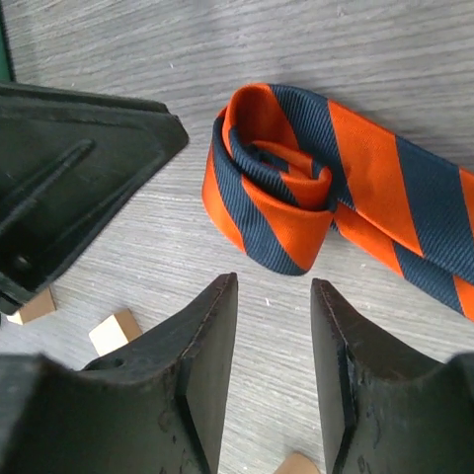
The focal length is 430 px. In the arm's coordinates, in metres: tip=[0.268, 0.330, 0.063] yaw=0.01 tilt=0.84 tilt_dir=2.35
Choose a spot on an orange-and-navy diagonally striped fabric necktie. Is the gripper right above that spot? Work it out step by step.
Orange-and-navy diagonally striped fabric necktie: at (310, 170)
Where the gripper would land: (312, 264)
Error right in the image ≈ -0.004 m
Error up in the image ≈ 0.037 m
Image right, in the arm's axes = (cos(yaw), sin(yaw)) = (cos(0.01), sin(0.01)) = (1.000, 0.010)
Image up, in the arm's axes = (-sin(yaw), cos(yaw)) = (-0.010, 1.000)
Move = error right × image right + error up × image up = -0.004 × (1.000, 0.010) + 0.037 × (-0.010, 1.000) = (-0.004, 0.037) m
New position = tip + move = (0.268, 0.330) + (-0.004, 0.037) = (0.264, 0.367) m
Length of the move = √((-0.004)² + 0.037²) = 0.037 m
Lined up (within 0.02 m)? 0.037 ≥ 0.02, so no
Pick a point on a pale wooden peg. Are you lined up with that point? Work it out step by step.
Pale wooden peg: at (116, 331)
Where the gripper would land: (312, 264)
Error right in the image ≈ -0.166 m
Error up in the image ≈ -0.094 m
Image right, in the arm's axes = (cos(yaw), sin(yaw)) = (cos(0.01), sin(0.01)) = (1.000, 0.010)
Image up, in the arm's axes = (-sin(yaw), cos(yaw)) = (-0.010, 1.000)
Move = error right × image right + error up × image up = -0.166 × (1.000, 0.010) + (-0.094) × (-0.010, 1.000) = (-0.165, -0.096) m
New position = tip + move = (0.268, 0.330) + (-0.165, -0.096) = (0.103, 0.234) m
Length of the move = √((-0.165)² + (-0.096)²) = 0.191 m
Lined up (within 0.02 m)? 0.191 ≥ 0.02, so no
